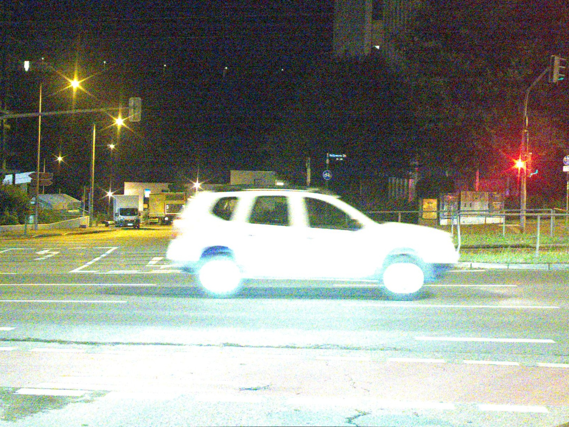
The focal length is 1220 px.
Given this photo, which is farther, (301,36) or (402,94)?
(402,94)

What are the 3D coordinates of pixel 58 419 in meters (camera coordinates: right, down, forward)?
(-1.57, 1.42, 8.48)

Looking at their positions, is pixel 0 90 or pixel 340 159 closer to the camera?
pixel 340 159

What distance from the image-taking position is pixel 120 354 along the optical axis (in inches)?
465

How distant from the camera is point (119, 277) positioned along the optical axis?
22.7 metres

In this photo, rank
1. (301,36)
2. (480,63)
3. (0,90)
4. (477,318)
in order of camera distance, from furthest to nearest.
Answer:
(0,90), (480,63), (301,36), (477,318)

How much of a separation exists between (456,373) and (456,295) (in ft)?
25.8

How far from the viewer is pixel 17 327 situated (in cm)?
1385

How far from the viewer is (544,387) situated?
1031 cm

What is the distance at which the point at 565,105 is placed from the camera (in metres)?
57.1

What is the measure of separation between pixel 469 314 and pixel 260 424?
826 cm

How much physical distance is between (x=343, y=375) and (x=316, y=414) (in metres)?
1.86

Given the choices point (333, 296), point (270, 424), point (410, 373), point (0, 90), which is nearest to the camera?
point (270, 424)

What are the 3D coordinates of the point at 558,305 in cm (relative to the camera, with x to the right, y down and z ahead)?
(390, 130, 1738)

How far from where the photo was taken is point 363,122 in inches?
2281

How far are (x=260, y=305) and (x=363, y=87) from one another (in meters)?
42.4

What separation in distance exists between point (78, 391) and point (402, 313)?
24.2ft

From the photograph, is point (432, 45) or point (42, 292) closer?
point (42, 292)

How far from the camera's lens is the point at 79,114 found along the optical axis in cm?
5222

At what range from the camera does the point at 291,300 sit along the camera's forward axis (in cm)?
1788

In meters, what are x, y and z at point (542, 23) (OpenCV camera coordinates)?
(11.72, -8.56, 55.28)

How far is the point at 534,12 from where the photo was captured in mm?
57236

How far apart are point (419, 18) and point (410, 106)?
49.3 feet
